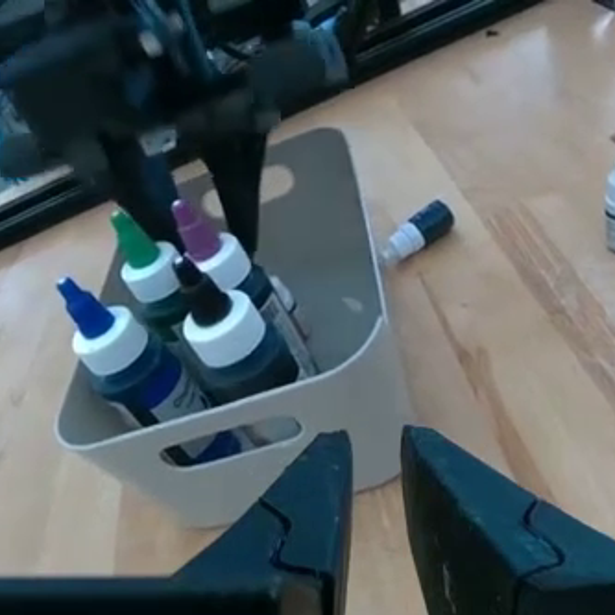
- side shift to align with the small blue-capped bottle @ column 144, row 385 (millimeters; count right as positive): -78
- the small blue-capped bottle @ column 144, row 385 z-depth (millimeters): 237
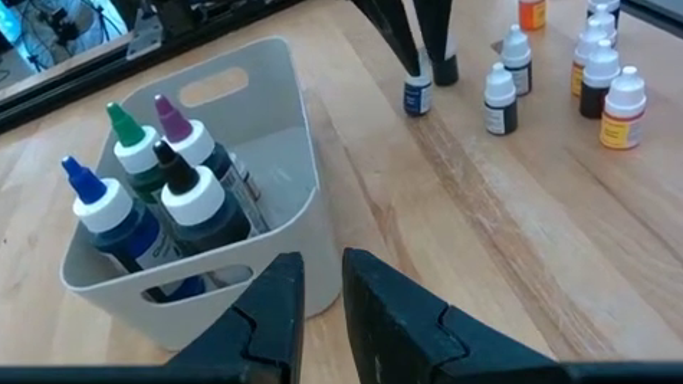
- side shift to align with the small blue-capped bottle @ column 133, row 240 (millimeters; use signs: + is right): -84
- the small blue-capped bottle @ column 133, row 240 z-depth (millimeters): 239
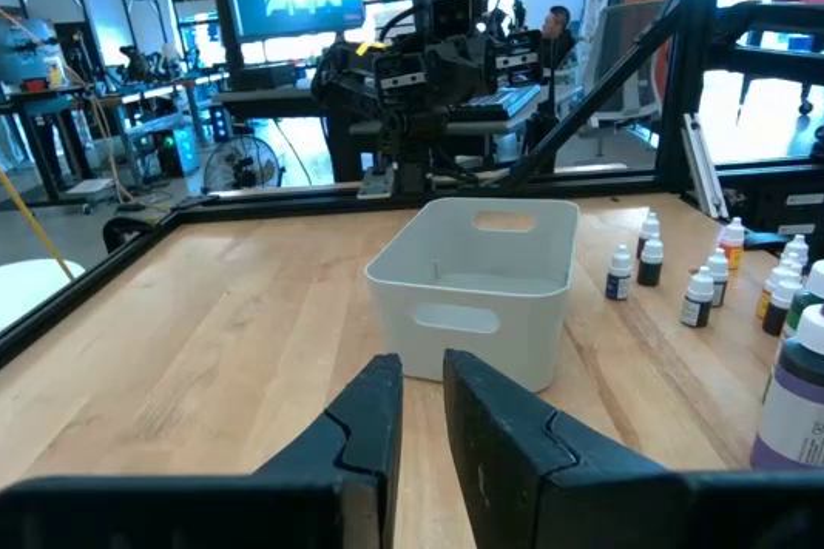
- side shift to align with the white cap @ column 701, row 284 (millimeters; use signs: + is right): 247
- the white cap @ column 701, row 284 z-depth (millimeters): 388
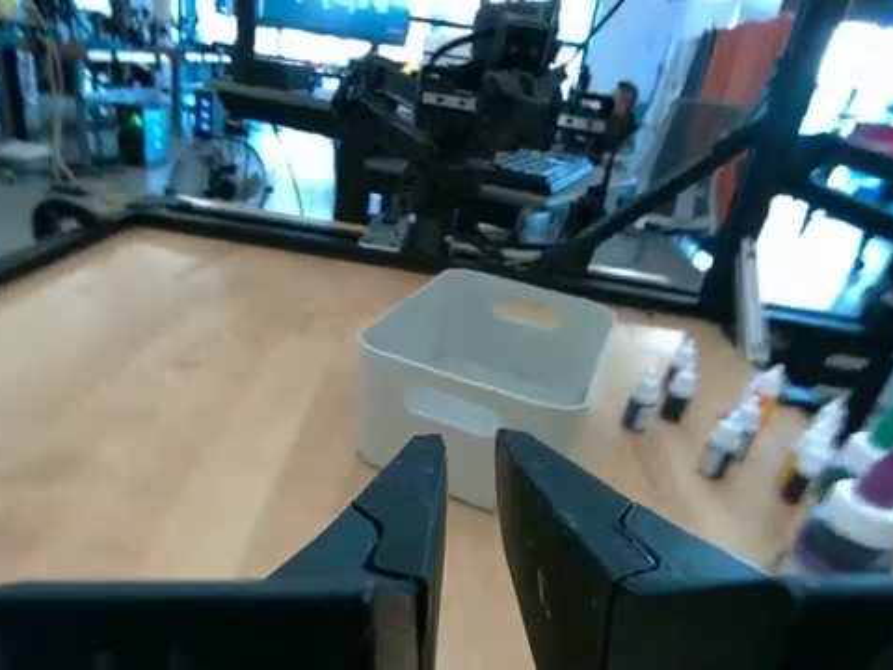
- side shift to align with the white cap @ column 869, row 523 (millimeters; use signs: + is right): 176
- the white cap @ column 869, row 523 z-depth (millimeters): 241
